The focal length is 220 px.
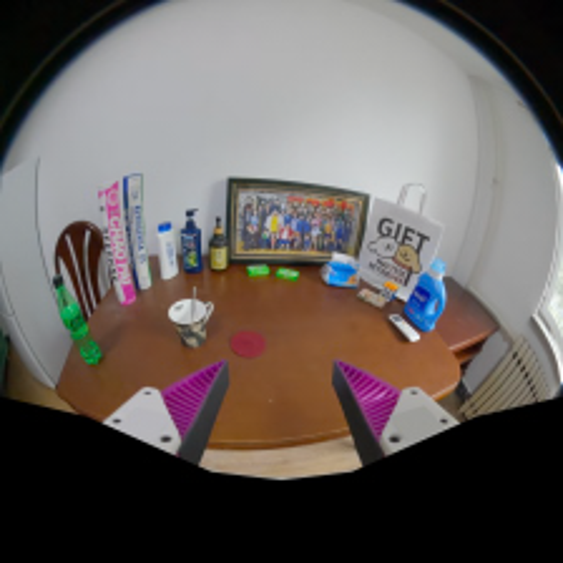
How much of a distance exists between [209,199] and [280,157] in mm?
340

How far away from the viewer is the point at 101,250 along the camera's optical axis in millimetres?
711

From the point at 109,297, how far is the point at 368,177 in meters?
1.20

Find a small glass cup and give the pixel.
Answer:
[189, 317]

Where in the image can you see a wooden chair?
(84, 260)

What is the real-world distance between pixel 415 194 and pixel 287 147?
0.73 m

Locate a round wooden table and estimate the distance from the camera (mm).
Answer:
(302, 365), 501 mm

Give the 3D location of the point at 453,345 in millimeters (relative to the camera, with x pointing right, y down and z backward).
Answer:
(728, 275, -682)

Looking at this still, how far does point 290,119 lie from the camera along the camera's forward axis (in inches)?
28.18

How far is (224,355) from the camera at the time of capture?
1.639 feet

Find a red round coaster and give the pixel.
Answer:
(247, 343)

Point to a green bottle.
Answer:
(79,333)

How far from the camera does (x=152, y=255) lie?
2.977ft

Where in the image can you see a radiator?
[503,378]

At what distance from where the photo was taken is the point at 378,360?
52.5cm

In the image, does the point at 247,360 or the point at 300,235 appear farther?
the point at 300,235

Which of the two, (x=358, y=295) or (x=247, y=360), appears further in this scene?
(x=358, y=295)

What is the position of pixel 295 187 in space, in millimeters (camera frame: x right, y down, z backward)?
(54, -375, -827)

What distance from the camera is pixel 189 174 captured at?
2.514 feet

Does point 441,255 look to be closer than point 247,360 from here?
No

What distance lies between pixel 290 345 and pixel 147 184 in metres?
0.85

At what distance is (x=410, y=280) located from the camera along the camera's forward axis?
2.444 feet

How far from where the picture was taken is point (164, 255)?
70.1 centimetres
